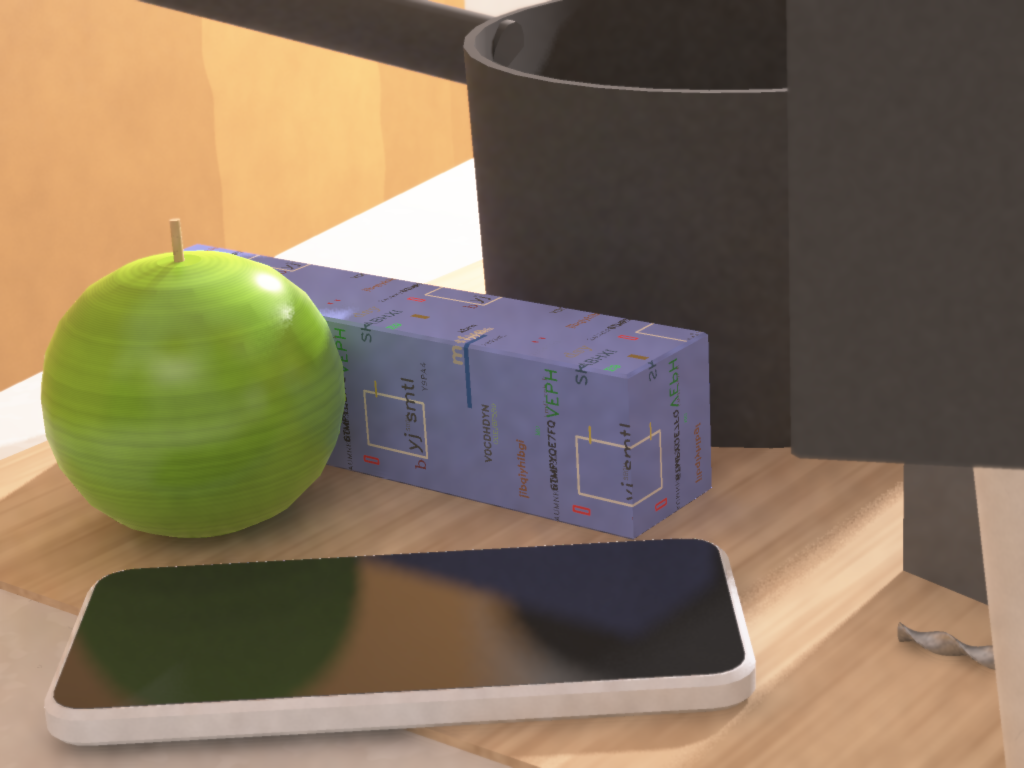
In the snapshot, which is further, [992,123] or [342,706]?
[342,706]

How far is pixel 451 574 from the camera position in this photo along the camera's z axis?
18.67 inches

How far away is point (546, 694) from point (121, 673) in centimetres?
8.9

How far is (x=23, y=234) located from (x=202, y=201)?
5.14 inches

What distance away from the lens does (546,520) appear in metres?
0.52

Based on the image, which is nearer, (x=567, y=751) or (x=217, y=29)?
(x=567, y=751)

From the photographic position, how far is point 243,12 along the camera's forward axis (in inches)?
26.07

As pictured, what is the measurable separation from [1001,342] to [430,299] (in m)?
0.29

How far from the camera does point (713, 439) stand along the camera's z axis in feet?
1.83

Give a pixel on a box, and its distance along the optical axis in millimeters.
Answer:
(514, 399), 514 millimeters

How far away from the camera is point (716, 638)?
0.44 metres

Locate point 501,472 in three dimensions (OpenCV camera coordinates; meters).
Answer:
(-0.003, 0.022, 0.524)

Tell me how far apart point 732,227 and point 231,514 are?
145mm

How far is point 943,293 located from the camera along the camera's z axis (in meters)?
0.28

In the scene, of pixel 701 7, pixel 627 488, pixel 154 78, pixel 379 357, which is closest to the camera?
pixel 627 488

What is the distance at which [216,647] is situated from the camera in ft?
1.47

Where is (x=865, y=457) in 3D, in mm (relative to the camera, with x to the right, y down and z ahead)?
(47, 10, 285)

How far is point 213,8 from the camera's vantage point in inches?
26.25
